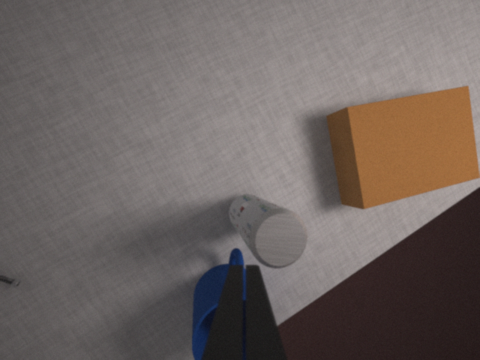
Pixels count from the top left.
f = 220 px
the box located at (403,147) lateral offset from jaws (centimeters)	22 to the right
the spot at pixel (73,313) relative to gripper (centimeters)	22 to the left; 18 down; 14 forward
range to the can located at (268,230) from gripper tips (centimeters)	10
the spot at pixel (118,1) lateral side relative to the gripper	left
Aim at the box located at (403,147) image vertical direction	up
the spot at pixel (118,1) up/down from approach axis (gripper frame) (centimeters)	20 up
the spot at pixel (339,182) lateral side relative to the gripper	right
